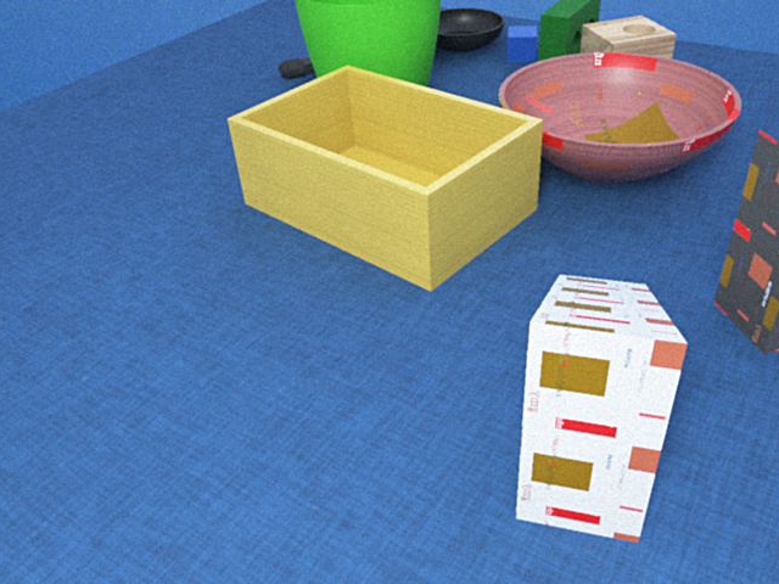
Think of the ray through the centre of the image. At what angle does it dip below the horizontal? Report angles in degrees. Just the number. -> 38
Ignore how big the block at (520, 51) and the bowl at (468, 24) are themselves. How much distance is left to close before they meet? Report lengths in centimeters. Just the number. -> 0.6
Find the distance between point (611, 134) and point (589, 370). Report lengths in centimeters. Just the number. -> 38.3
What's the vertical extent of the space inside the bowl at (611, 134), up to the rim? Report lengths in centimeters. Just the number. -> 5.3
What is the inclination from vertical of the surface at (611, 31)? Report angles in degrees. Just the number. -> 90
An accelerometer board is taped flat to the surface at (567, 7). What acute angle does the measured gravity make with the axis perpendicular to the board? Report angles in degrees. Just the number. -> 1
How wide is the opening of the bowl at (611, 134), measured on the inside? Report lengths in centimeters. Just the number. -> 16.1
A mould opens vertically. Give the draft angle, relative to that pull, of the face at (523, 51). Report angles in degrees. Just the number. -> 0
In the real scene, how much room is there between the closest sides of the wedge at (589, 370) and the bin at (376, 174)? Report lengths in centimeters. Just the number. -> 5.4
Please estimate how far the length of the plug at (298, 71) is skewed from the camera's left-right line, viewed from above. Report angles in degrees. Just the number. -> 18
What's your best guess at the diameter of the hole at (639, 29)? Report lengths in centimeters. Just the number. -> 2.9
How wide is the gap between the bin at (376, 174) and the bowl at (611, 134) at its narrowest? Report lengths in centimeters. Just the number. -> 0.6
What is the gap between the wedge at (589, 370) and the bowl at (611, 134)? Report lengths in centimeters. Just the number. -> 8.5
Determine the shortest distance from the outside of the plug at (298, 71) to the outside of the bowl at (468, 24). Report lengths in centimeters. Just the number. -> 11.2
